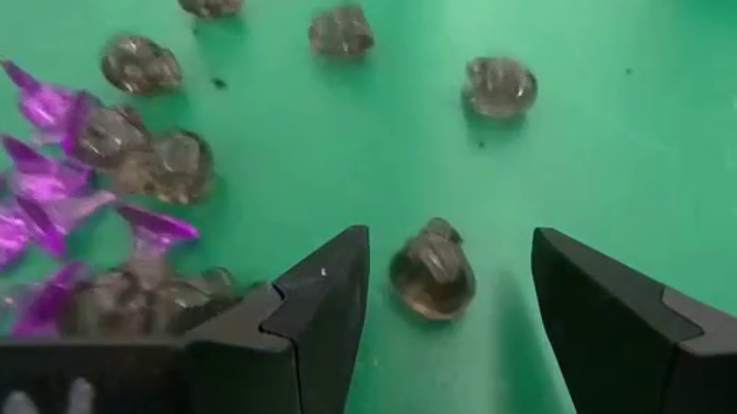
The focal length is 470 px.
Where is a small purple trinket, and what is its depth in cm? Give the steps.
Location: (49, 179)
Edge pixels: (27, 198), (45, 157)
Size in pixels = sqrt((45 - 27)^2 + (198 - 157)^2) = 45 px
True size: about 1.3 cm
Distance = focal length * true size / size in pixels = 470 * 1.3 / 45 = 13.6 cm
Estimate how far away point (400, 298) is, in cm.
11.9
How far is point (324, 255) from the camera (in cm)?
8.7
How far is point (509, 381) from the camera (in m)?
0.108
